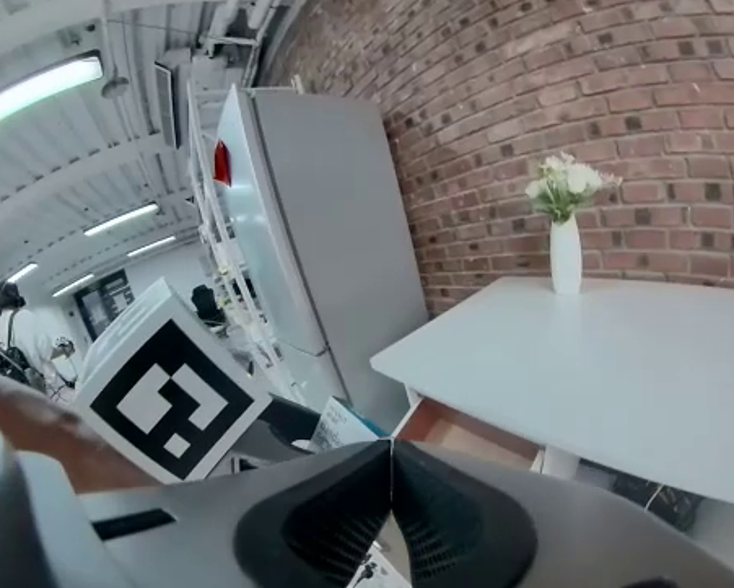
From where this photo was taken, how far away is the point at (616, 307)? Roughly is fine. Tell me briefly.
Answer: The camera sees the point at (616, 307) at a depth of 38 centimeters.
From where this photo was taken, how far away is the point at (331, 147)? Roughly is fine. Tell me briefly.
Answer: The camera sees the point at (331, 147) at a depth of 78 centimeters.
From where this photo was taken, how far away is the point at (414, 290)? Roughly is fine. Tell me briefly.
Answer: The camera sees the point at (414, 290) at a depth of 104 centimeters.
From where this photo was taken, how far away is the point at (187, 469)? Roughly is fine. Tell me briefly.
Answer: The camera sees the point at (187, 469) at a depth of 8 centimeters.
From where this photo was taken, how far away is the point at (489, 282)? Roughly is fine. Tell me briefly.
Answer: The camera sees the point at (489, 282) at a depth of 86 centimeters.
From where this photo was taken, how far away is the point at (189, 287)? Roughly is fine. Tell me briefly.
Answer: The camera sees the point at (189, 287) at a depth of 486 centimeters.
